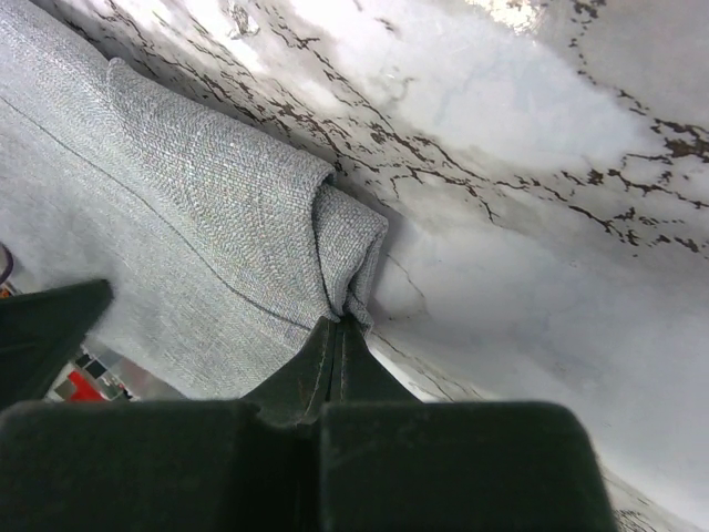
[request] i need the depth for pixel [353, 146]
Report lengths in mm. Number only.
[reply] 103
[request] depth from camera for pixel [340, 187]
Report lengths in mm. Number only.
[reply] 115
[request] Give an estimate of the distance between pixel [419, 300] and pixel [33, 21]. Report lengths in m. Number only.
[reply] 0.143
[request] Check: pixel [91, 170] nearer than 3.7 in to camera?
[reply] No
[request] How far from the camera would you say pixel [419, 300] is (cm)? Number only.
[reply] 12.5
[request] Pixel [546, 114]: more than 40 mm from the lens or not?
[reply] Yes
